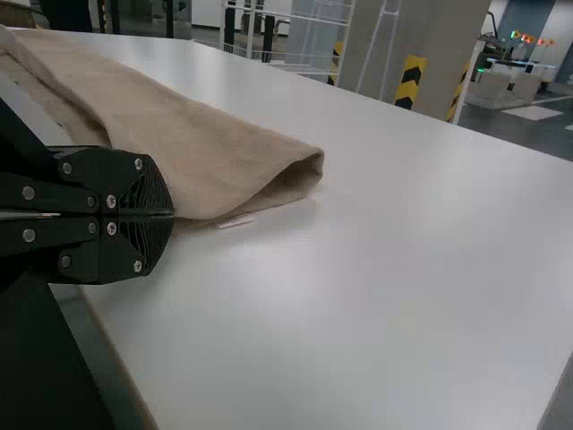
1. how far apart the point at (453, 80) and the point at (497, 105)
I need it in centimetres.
They're about 433 centimetres apart.
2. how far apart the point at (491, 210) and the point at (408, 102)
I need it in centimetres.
They're about 222 centimetres apart.
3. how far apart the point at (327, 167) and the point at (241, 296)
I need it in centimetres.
They're about 21 centimetres apart.
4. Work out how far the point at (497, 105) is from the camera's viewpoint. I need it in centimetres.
Estimated at 611 centimetres.
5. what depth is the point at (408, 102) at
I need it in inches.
The point at (408, 102) sits about 92 inches away.
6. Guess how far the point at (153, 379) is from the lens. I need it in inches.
Around 6 inches.
